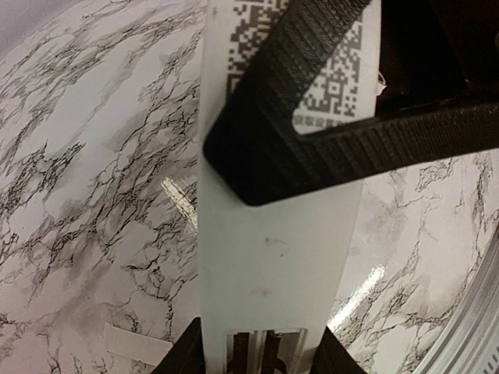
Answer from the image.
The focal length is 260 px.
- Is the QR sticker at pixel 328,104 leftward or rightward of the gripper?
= right
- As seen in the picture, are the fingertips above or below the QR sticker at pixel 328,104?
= below
